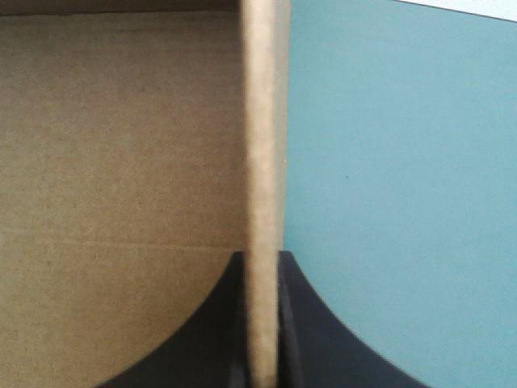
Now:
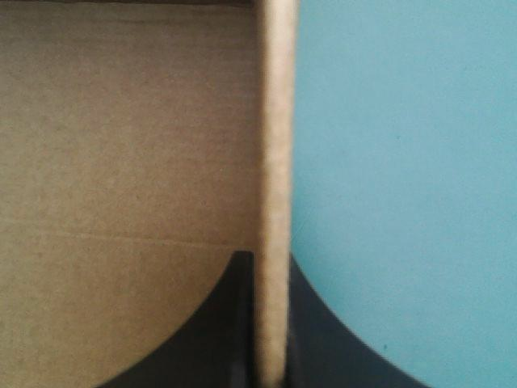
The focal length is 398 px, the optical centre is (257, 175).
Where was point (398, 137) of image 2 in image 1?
[344, 175]
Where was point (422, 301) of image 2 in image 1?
[358, 323]
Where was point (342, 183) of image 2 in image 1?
[293, 213]
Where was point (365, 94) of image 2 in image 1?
[317, 137]
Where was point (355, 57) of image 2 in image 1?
[311, 105]
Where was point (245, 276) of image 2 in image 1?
on the gripper
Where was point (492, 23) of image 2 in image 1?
[428, 81]
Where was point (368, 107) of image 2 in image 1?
[319, 148]
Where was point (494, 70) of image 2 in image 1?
[429, 121]
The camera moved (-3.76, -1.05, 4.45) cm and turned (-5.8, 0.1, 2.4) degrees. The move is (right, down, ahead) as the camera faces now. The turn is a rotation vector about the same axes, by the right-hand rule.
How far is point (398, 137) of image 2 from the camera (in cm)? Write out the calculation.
In image 1: (344, 175)
Lens distortion: small
With the camera's turn undone = (344, 175) rotated by (5.8, -0.1, -2.4) degrees = (343, 131)
Disparity in x = 343 - 398 = -55 px
Pixels from centre = 343 - 257 = 86 px
Depth = (focal length * move right - pixels from centre * move ahead) / disparity = (398 * (-3.76) - 86 * 4.45) / (-55) = (-1496.48 - 382.7) / (-55) = -1879.18 / (-55) = 34.2 cm
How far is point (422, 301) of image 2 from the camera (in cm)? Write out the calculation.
In image 1: (358, 323)
Lens distortion: small
With the camera's turn undone = (358, 323) rotated by (5.8, -0.1, -2.4) degrees = (359, 274)
Disparity in x = 359 - 422 = -63 px
Pixels from centre = 359 - 257 = 102 px
Depth = (focal length * move right - pixels from centre * move ahead) / disparity = (398 * (-3.76) - 102 * 4.45) / (-63) = (-1496.48 - 453.9) / (-63) = -1950.38 / (-63) = 31.0 cm
